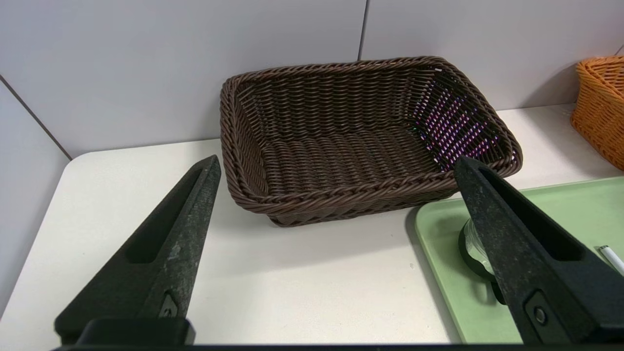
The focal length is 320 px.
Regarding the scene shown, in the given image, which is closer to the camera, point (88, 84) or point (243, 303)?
point (243, 303)

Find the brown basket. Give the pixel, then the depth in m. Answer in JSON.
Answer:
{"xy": [341, 194], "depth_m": 0.280}

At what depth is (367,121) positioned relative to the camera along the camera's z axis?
1.482ft

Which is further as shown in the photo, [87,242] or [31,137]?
[31,137]

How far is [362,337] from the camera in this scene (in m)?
0.296

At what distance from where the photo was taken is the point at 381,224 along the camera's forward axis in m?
0.371

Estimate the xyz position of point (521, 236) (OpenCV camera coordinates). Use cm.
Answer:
(5.6, 1.7, 8.2)

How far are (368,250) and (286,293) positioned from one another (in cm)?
10.2

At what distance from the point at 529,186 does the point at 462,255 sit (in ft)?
0.547

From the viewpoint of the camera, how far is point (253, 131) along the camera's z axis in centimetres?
40.9

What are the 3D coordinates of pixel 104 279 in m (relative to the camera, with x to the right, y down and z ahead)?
(-0.045, 0.023, 0.068)

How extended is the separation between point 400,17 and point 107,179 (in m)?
0.418

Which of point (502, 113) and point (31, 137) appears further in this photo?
point (502, 113)

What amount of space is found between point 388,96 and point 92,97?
0.376m

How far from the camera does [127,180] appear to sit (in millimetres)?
405

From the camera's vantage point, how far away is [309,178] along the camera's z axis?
1.313ft

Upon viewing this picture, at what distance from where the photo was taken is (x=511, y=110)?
0.514 metres

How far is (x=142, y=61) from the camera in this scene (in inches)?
13.87
